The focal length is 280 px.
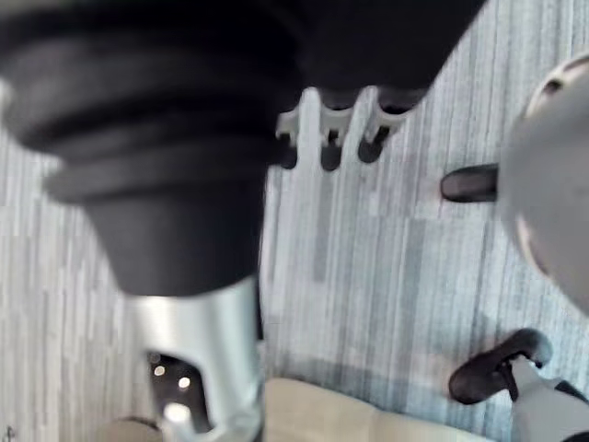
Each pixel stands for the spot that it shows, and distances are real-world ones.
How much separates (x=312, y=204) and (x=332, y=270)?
15.6cm

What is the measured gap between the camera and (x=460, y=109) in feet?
1.75

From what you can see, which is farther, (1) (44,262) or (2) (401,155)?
(1) (44,262)

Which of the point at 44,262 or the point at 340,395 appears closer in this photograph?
the point at 340,395

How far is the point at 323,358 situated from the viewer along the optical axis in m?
0.62

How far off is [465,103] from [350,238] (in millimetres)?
338

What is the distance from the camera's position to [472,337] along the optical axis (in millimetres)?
514

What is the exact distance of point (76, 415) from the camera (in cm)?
92.7

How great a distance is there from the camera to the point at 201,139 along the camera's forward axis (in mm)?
47

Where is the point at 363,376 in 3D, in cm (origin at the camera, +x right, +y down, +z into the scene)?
(16.1, 30.9, 58.5)

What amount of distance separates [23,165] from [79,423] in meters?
1.02

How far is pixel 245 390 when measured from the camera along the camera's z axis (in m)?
0.06

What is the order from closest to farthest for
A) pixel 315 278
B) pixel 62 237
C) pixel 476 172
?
1. pixel 476 172
2. pixel 315 278
3. pixel 62 237

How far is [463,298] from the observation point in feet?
1.71

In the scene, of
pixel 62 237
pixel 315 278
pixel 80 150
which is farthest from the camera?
pixel 62 237

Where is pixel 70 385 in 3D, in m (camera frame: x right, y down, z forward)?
(-0.748, 0.539, 0.947)

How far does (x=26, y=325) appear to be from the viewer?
3.508 feet

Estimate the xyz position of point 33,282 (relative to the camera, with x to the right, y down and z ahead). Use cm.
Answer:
(-97.6, 20.3, 106.0)

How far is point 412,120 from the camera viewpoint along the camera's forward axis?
0.56 m

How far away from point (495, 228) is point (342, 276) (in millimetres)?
298

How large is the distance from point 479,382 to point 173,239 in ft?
2.06

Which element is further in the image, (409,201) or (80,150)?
(409,201)

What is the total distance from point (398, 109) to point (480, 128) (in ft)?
1.79
